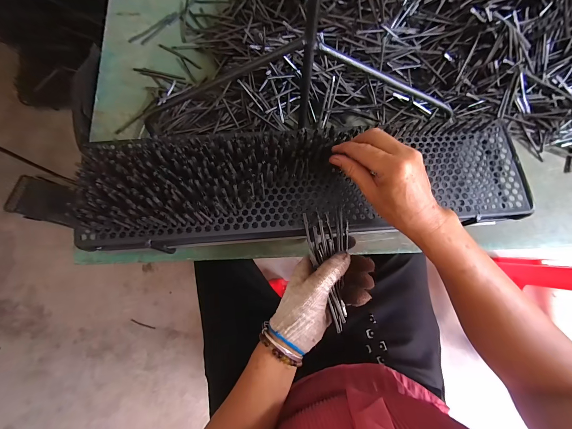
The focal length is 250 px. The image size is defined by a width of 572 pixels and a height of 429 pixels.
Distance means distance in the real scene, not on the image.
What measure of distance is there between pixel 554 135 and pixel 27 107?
1740 millimetres

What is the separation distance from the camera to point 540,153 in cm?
44.2

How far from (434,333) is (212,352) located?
0.395 meters

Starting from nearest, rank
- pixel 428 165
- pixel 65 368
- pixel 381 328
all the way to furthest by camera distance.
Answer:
1. pixel 428 165
2. pixel 381 328
3. pixel 65 368

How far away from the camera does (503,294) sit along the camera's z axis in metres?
0.240

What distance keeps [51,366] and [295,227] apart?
3.822 feet

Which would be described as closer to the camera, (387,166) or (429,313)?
(387,166)

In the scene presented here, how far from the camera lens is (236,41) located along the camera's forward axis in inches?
17.58

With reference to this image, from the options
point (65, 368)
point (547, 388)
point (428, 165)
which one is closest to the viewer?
point (547, 388)

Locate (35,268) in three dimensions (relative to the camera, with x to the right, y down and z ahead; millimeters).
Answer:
(-1172, 251, 1147)

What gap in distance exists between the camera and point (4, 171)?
1088mm

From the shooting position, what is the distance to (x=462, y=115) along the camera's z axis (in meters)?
0.449

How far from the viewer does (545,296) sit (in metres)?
0.991

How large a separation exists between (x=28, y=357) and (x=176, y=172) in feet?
3.622

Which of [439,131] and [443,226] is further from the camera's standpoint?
[439,131]

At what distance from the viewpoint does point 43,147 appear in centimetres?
104.6

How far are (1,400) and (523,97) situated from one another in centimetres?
174.4

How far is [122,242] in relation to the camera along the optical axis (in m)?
0.310

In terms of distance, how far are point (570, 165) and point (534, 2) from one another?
277 mm

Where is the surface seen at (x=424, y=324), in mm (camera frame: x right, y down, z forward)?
(233, 185, 413)

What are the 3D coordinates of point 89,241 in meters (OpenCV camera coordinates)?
(-0.249, 0.035, 0.312)

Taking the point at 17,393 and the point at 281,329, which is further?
the point at 17,393

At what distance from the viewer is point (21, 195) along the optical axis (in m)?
0.947
